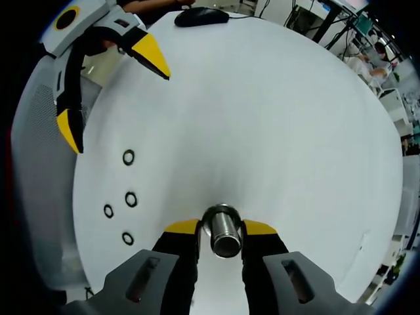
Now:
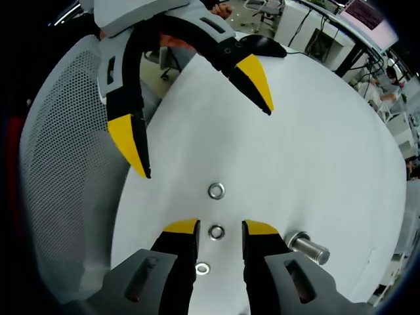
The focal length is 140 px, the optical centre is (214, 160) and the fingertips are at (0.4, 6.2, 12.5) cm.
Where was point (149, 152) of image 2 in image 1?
[84, 133]
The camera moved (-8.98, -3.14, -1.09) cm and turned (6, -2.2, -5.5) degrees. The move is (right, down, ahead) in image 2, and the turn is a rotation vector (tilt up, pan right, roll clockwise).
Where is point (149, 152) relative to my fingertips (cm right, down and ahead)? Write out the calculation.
Same point in image 1: (84, 133)
Lens distortion: too large to triangulate
Depth by eye ≈ 16.5 cm
Right of the camera ≈ -8.3 cm
Down from the camera ≈ -1.0 cm
From the fingertips = (right, down, depth) − fingertips = (-8.3, -1.0, 16.5) − (0.4, 6.2, 12.5) = (-8.7, -7.2, 4.0) cm
Between the fingers? no
